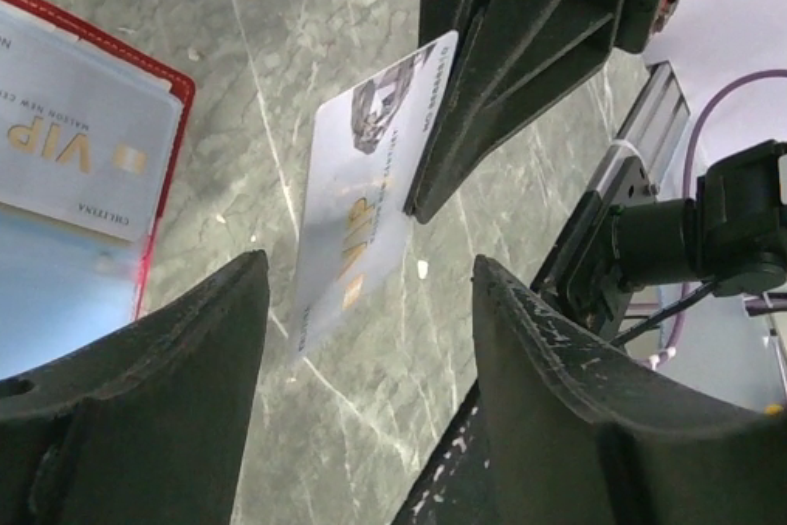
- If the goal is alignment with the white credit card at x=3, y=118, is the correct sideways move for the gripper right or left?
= left
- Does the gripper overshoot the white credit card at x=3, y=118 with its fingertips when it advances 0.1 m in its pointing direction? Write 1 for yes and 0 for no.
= 1
